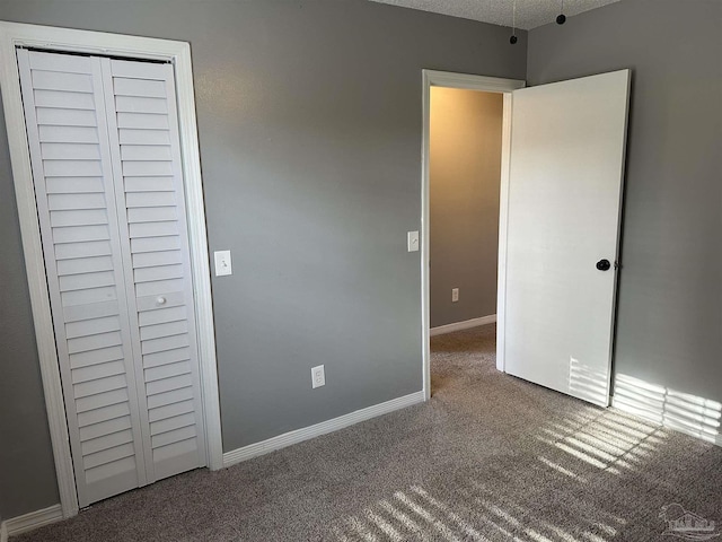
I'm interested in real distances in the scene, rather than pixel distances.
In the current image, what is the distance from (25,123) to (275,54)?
1.08 metres

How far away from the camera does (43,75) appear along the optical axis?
1.89 metres

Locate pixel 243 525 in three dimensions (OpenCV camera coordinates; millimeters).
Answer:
(-492, 1062, 2076)

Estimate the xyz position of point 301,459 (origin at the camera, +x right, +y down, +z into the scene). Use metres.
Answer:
(-0.30, 0.97, 2.56)

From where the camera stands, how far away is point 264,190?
94.3 inches

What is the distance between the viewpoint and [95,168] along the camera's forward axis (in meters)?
2.03

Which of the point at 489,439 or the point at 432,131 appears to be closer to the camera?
the point at 489,439

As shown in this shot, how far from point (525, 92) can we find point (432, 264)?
1.69 m

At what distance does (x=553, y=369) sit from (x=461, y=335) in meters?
1.26

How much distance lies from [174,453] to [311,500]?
28.2 inches

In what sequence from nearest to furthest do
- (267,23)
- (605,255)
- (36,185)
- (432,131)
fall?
1. (36,185)
2. (267,23)
3. (605,255)
4. (432,131)

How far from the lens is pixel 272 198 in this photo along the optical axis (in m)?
2.42

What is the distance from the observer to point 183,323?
2.32 m

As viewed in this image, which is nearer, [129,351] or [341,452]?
[129,351]

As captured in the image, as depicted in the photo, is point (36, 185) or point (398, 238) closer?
point (36, 185)

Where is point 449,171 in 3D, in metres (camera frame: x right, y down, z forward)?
(0.77, -0.87, 4.34)

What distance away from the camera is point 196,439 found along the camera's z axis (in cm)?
245

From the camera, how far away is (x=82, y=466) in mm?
2168

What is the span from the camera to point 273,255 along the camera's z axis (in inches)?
97.2

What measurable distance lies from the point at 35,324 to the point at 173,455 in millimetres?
881

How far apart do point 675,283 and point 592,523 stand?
53.7 inches

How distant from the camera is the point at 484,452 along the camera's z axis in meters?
2.58

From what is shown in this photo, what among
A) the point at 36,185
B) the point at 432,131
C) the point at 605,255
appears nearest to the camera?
the point at 36,185
